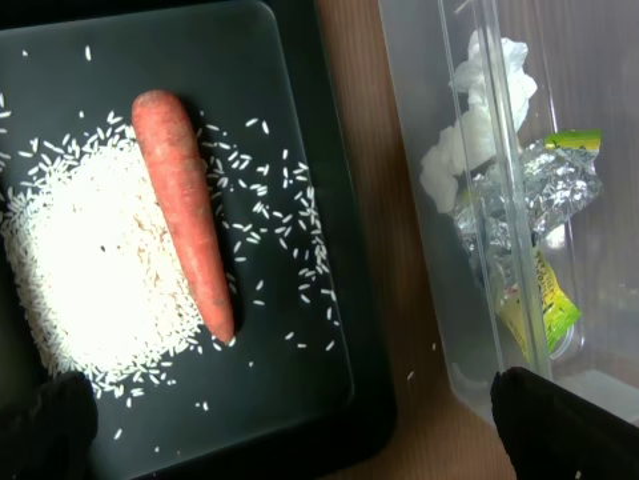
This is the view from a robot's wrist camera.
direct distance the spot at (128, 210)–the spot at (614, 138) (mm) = 293
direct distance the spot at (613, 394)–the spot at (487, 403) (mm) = 92
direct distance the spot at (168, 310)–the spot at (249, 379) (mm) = 64
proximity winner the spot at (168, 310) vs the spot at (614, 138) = spot at (168, 310)
